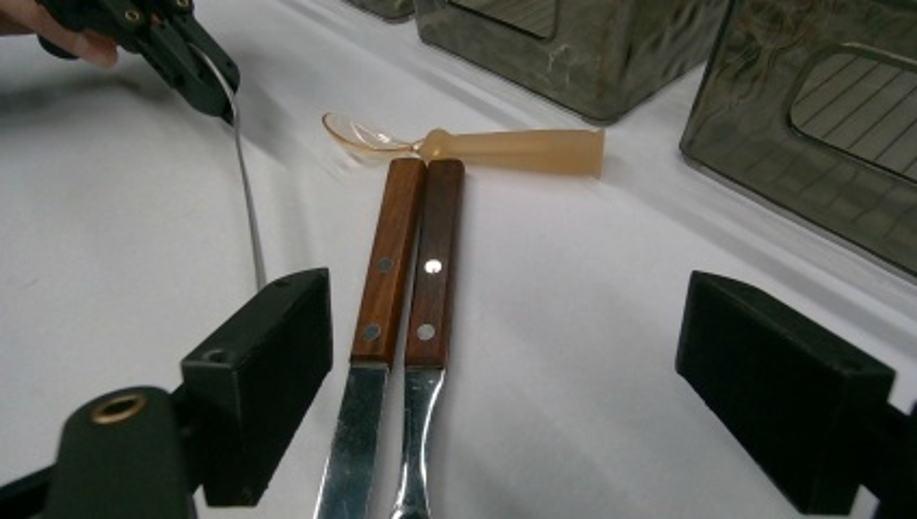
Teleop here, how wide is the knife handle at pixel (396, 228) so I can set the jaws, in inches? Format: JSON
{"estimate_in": 0.6}
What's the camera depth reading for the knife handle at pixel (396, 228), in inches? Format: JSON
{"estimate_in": 7.1}
